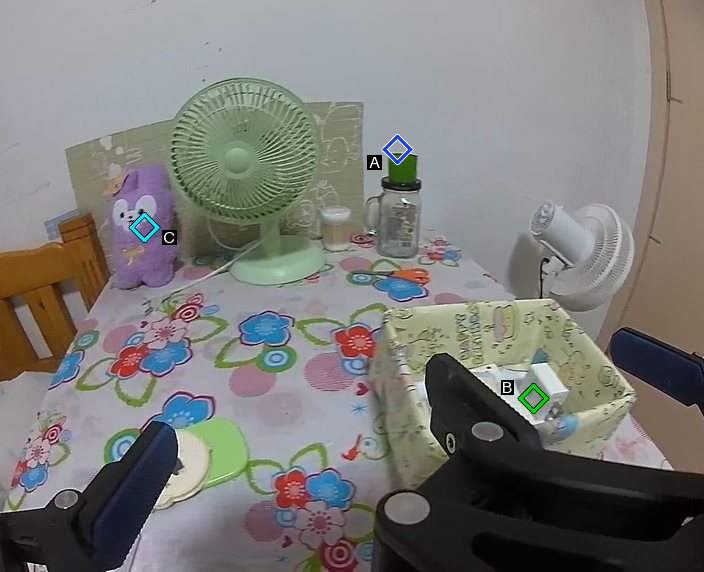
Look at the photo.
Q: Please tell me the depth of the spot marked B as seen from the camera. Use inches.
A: 12 inches
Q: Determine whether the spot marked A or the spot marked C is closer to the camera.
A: the spot marked C
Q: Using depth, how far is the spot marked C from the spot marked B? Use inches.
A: 24 inches
